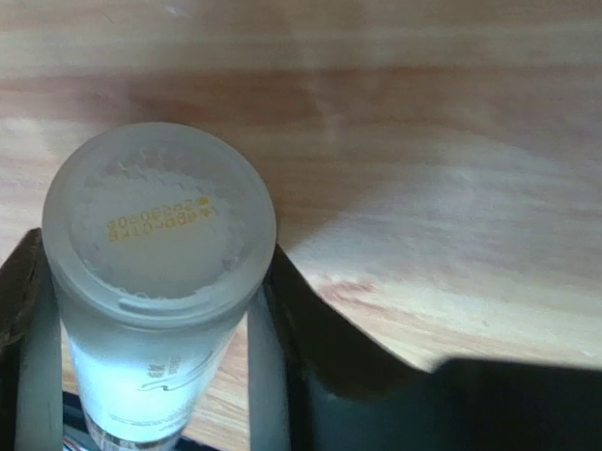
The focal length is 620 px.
(1) What's the camera's distance to the bottle at (158,253)? Use cm. Number only.
Solution: 10.5
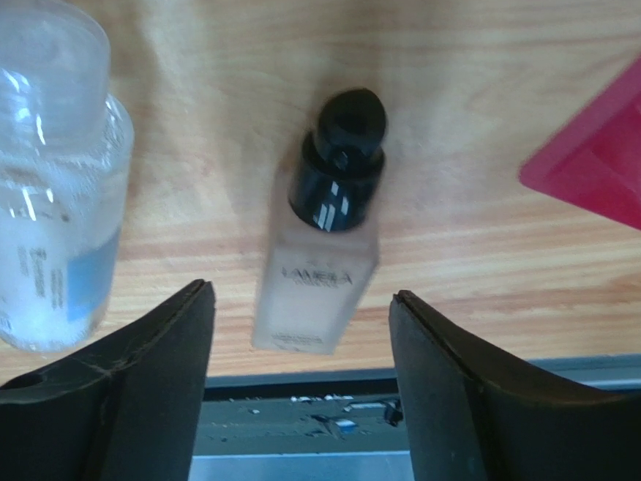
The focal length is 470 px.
(2) What's the camera's distance to the worktop at (204,66)? Use cm. Number only.
Solution: 12.2
